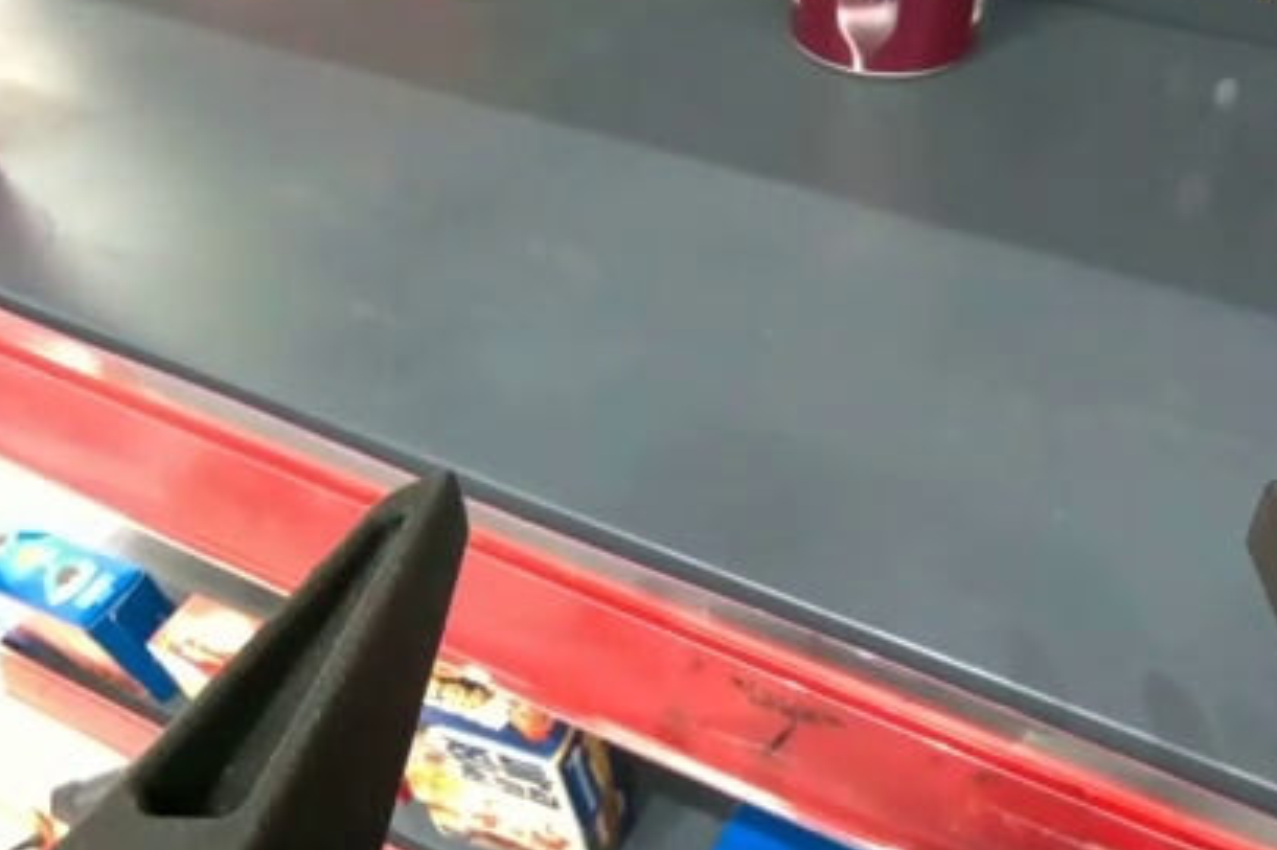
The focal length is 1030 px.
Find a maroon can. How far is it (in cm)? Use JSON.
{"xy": [883, 26], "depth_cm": 40.4}
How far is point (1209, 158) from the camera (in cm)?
35.6
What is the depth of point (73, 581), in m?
0.65
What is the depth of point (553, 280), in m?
0.32
